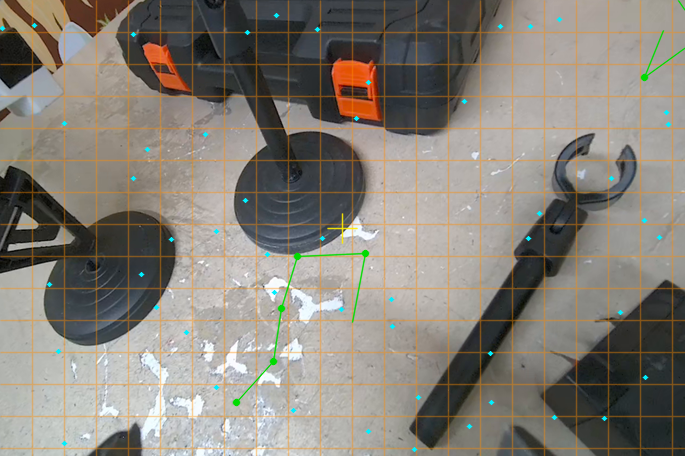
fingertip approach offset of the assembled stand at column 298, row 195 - 8 inches
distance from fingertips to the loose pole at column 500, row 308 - 6 inches
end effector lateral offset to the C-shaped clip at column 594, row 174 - Right: 8 inches
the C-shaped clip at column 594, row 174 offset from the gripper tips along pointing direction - 7 inches
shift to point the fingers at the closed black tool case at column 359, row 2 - Right: 1 inch and up: 5 inches
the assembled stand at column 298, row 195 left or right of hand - Left
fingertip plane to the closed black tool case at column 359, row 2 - 11 inches
